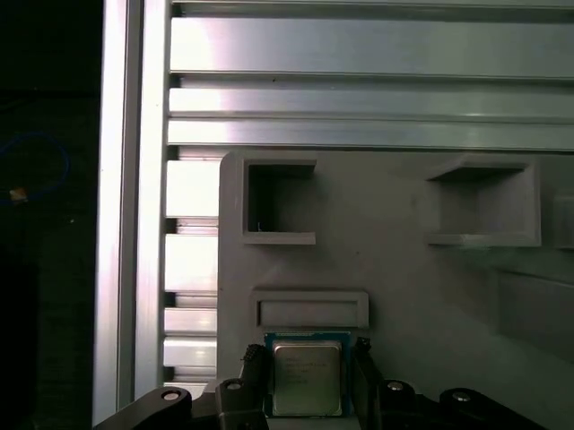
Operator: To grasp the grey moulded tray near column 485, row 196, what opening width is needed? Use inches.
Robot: Around 1.9 inches.
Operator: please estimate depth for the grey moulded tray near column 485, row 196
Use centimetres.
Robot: Around 17.5 centimetres.
